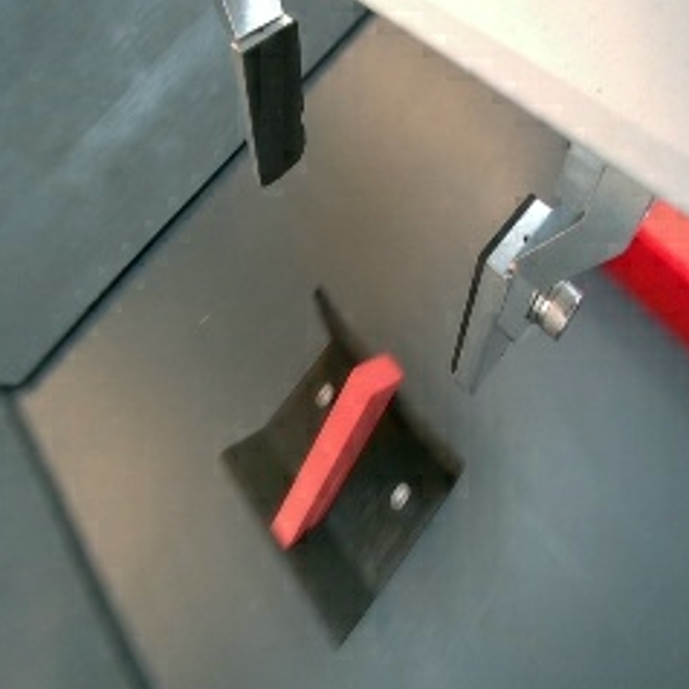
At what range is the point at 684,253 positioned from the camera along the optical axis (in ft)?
0.923

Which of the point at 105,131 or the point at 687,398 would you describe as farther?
the point at 105,131

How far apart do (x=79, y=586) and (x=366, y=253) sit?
0.283 meters

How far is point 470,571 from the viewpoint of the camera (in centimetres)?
30.0

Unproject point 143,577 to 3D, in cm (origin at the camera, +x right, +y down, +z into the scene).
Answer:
(-14.7, 12.8, 32.9)

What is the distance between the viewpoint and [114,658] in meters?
0.307

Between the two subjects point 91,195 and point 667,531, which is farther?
point 91,195

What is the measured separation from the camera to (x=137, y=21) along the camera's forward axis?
0.362 m

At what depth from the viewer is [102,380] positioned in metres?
0.374

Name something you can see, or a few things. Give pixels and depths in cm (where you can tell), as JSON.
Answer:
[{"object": "pink block", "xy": [337, 450], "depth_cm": 25.4}, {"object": "fixture", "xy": [345, 487]}]

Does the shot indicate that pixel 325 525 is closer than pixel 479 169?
Yes

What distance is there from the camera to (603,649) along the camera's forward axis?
27.8 cm

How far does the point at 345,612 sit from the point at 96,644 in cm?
17.5

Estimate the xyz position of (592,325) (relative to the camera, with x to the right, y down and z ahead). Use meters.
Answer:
(0.182, -0.010, 0.329)

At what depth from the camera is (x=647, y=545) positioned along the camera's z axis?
0.289 meters

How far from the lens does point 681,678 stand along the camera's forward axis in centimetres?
26.9

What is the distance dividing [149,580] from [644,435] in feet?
1.170

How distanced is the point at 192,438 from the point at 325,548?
0.126 meters
